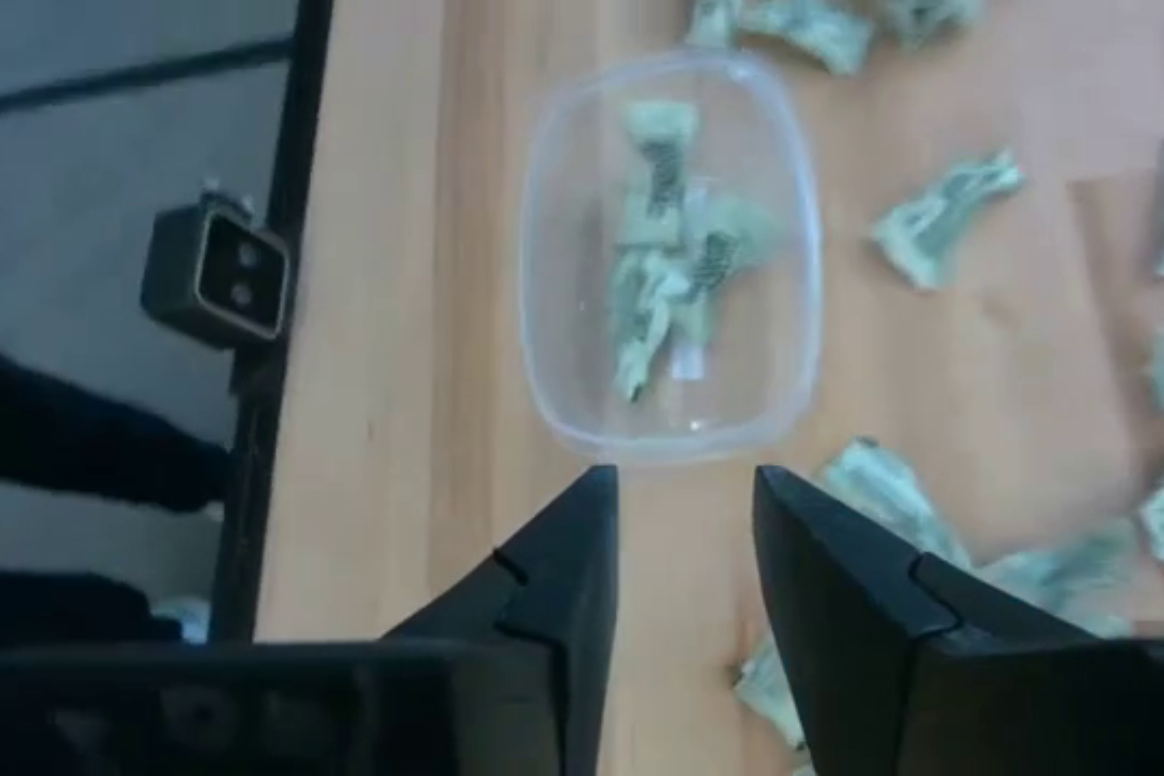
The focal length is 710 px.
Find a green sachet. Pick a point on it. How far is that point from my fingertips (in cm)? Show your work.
Where the fingertips would meet: pixel (702, 504), depth ≈ 10.9 cm
Green sachet: pixel (923, 227), depth ≈ 25.8 cm
Ahead = object depth - fingertip depth = 25.8 - 10.9 = 14.9 cm
Right of the fingertips ≈ 9.6 cm
Down from the fingertips ≈ -7.6 cm
Distance = √(ahead² + right² + down²) = √(14.9² + 9.6² + (-7.6)²) = 19.3 cm
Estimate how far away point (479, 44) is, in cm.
33.6
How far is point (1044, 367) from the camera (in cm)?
24.2
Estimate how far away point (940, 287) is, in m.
0.258
